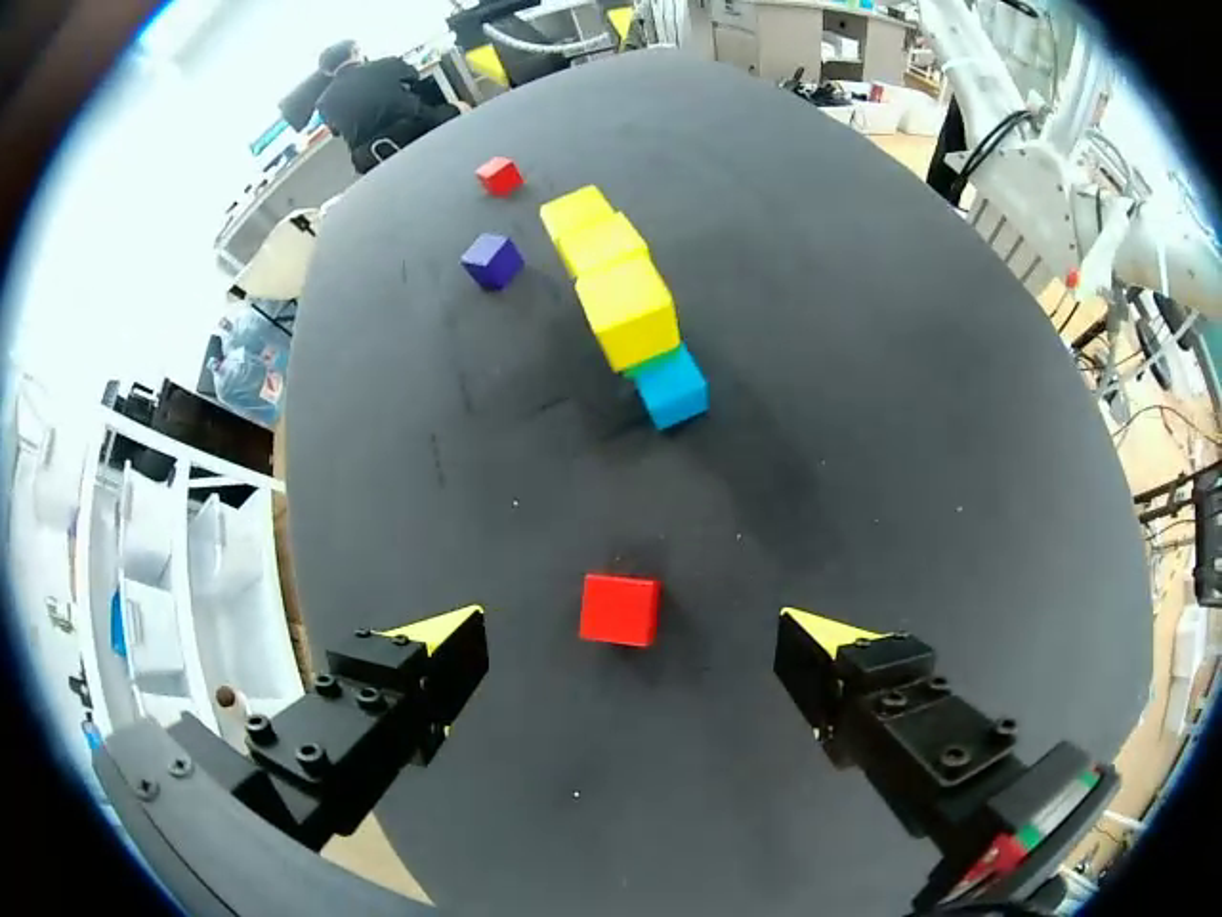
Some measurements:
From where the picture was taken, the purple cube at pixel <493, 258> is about 0.25 m away.
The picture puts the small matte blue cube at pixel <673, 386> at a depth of 0.19 m.
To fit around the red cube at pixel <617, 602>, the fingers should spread 0.03 m.
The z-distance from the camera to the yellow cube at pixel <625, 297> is 0.14 m.
